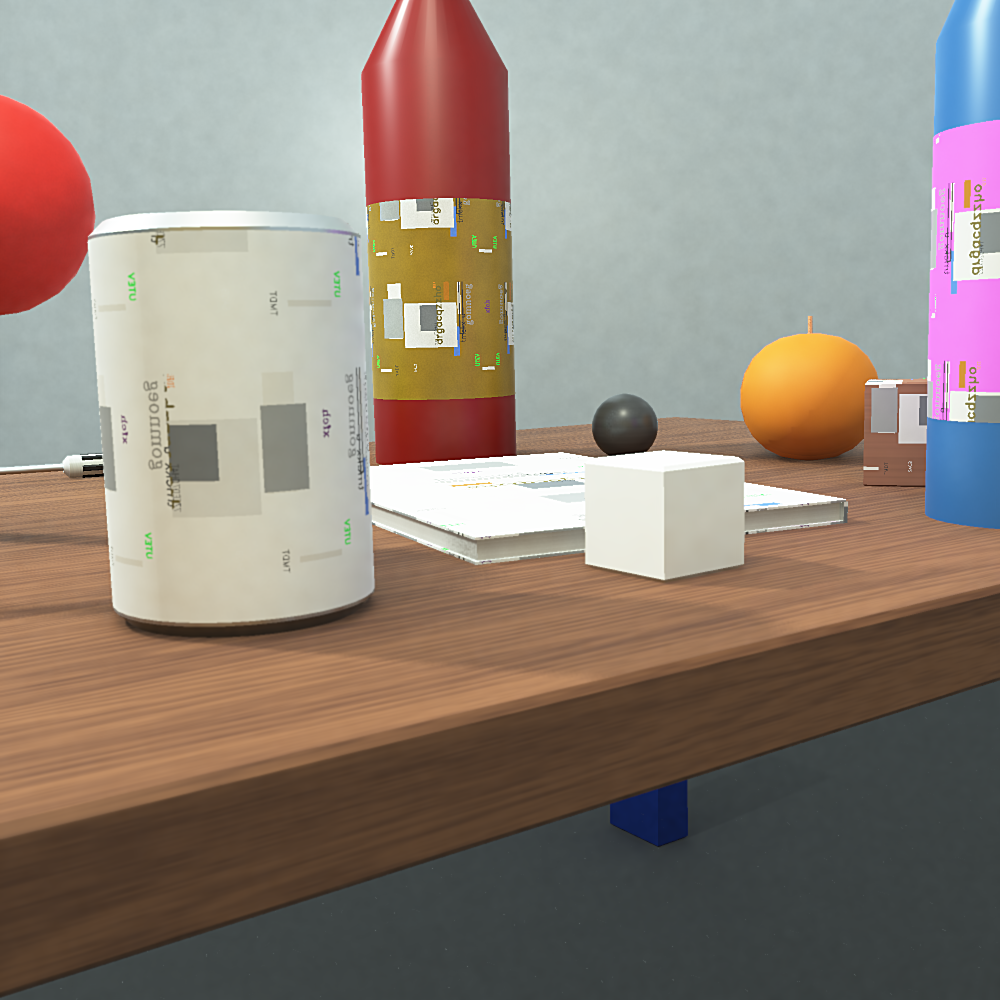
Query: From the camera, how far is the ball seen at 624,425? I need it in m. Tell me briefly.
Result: Depth: 0.711 meters.
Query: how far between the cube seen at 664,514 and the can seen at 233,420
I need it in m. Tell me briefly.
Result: 0.135 meters or so.
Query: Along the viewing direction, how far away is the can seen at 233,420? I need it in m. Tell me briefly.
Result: Approximately 0.309 meters.
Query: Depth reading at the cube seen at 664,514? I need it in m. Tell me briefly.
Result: I'd say 0.370 meters.
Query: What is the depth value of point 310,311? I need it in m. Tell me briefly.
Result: It's about 0.315 meters away.
